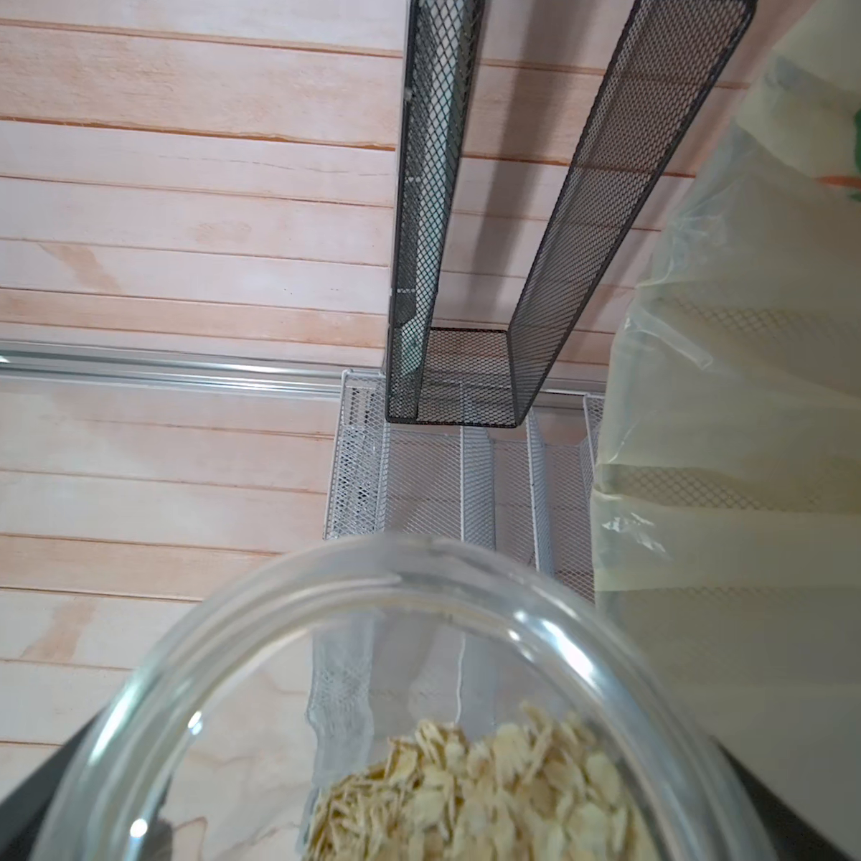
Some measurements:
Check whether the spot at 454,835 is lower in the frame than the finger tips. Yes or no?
Yes.
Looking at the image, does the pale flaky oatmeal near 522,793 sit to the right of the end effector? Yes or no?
Yes.
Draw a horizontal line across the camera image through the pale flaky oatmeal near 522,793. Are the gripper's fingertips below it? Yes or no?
No.
